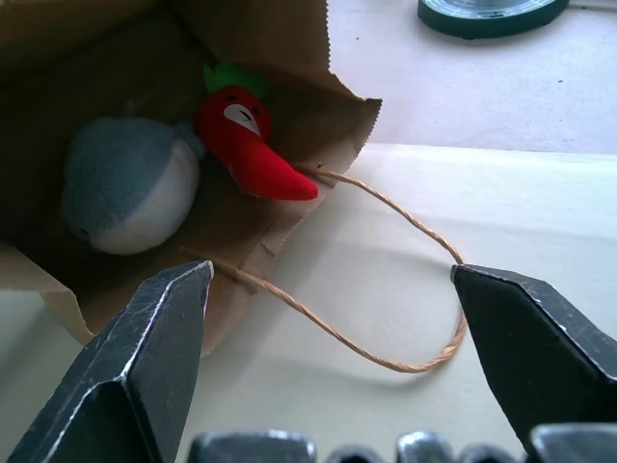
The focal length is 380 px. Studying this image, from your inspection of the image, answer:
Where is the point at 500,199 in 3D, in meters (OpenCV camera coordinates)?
(0.103, -0.017, 0.198)

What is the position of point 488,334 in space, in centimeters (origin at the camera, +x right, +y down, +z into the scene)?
(4.1, 2.3, 8.5)

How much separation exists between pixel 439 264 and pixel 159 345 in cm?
15.2

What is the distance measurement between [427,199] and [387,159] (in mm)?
40

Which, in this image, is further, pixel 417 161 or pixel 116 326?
pixel 417 161

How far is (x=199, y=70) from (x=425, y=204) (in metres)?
0.17

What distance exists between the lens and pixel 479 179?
8.24 inches

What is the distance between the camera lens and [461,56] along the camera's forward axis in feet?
0.96

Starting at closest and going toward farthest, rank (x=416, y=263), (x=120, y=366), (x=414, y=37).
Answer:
1. (x=120, y=366)
2. (x=416, y=263)
3. (x=414, y=37)

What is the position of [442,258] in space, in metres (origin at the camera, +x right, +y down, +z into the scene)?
(0.068, 0.013, 0.187)

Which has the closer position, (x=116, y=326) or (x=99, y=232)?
(x=116, y=326)

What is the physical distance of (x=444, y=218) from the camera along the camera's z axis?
0.20 meters

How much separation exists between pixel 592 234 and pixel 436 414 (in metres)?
0.12

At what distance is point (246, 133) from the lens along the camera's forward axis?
0.682 feet

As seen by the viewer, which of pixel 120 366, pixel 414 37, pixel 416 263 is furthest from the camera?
pixel 414 37

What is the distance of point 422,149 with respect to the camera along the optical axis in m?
0.23

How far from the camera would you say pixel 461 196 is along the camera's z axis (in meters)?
0.20

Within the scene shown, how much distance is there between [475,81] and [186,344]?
277mm

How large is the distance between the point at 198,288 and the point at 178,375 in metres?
0.02

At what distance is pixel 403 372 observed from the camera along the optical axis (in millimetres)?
154

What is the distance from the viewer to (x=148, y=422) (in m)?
0.06

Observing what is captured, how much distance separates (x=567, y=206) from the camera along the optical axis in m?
0.19
